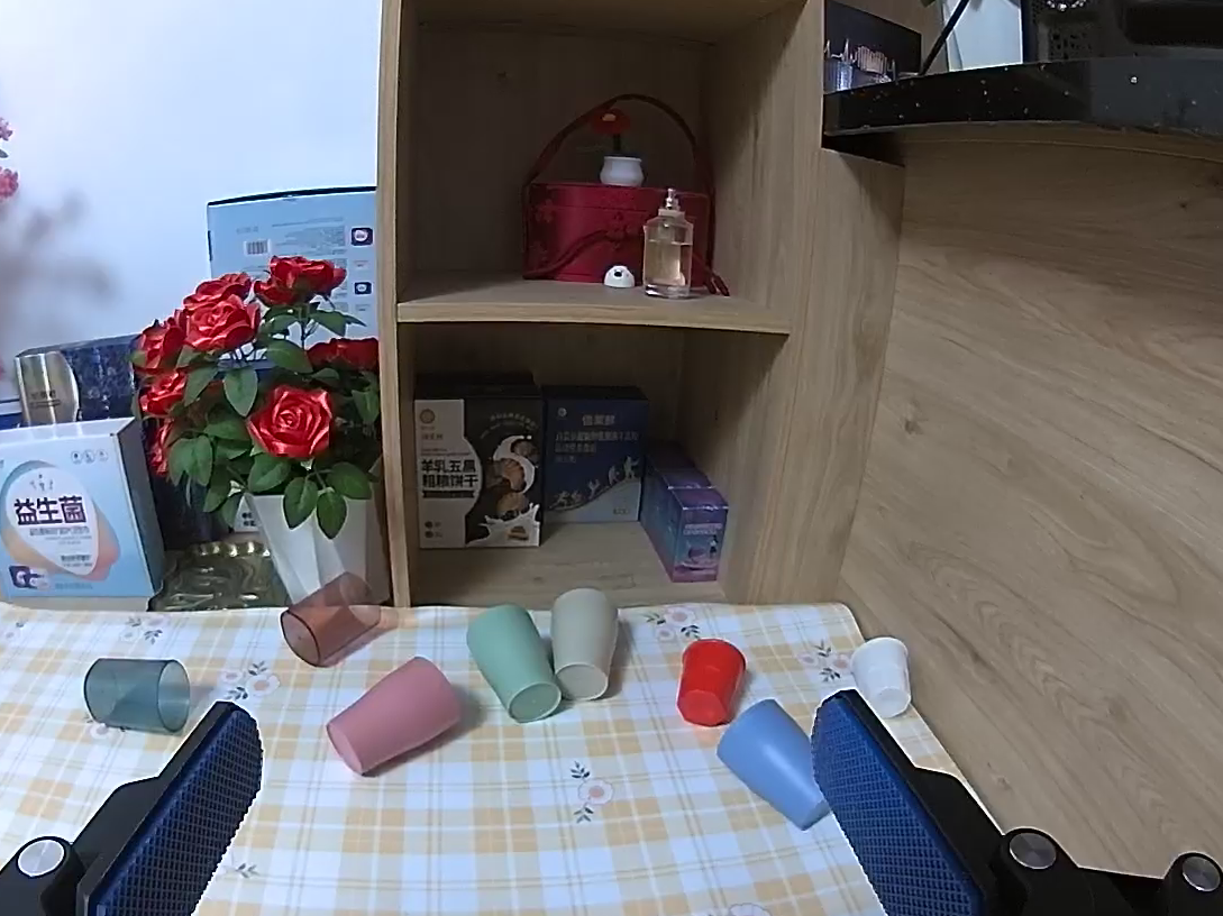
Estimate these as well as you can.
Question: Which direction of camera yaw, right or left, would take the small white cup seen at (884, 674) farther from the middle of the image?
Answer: Left

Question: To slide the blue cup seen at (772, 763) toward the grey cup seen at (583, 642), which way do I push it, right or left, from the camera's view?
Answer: Left

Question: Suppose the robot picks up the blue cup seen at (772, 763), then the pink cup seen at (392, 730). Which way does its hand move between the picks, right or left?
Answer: Left

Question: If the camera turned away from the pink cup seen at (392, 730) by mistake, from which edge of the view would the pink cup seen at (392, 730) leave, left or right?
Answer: Left

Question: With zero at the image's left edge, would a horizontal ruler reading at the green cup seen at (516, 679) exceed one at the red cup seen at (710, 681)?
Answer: No

